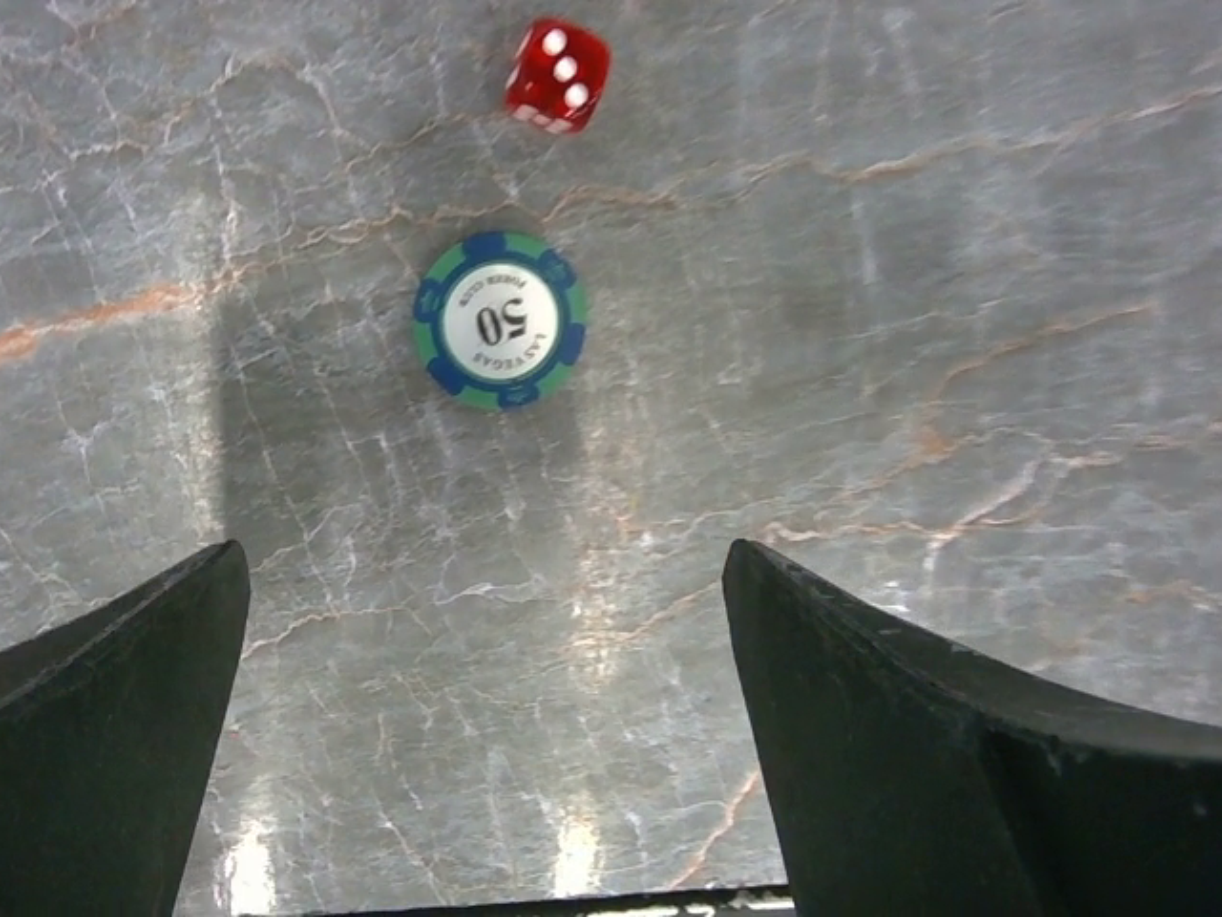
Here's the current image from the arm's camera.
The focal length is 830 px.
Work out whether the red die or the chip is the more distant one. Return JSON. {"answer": "chip"}
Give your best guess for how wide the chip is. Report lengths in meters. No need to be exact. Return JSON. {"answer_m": 0.04}
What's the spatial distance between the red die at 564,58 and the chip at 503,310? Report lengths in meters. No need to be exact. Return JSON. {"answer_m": 0.05}
